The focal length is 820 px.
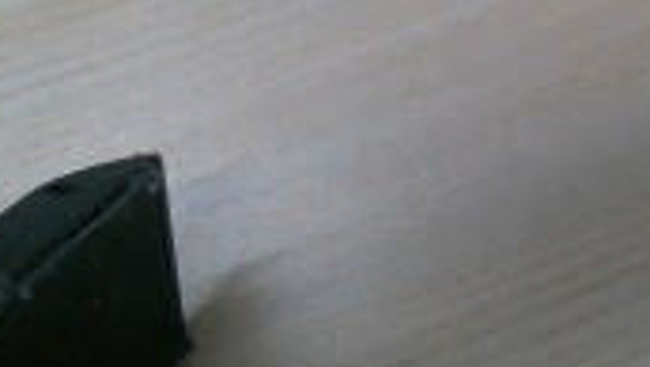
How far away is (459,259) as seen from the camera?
10.2cm

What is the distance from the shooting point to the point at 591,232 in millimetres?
100

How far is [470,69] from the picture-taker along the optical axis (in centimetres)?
11.2

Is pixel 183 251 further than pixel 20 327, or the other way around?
pixel 183 251

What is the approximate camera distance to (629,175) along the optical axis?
102 mm

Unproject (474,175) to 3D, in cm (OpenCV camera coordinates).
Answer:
(2.0, -0.1, 10.6)

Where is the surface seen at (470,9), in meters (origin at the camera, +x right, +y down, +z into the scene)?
(0.021, -0.025, 0.116)

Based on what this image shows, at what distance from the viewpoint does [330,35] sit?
0.118m

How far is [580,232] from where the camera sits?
0.328 ft

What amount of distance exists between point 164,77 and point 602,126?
0.061 m

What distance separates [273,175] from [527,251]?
1.36 inches

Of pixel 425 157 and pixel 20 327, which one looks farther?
pixel 425 157

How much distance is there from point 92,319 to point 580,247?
5.6cm

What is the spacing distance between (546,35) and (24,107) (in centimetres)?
7.2

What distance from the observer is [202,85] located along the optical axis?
0.119 m

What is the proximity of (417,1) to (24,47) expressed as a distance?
0.184 ft

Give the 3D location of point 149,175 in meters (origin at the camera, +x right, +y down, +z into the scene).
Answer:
(-0.017, -0.001, 0.087)

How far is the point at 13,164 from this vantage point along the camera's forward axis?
118mm

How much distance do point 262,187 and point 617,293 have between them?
0.155 ft

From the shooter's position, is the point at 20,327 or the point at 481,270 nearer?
the point at 20,327

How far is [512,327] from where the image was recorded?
97 mm
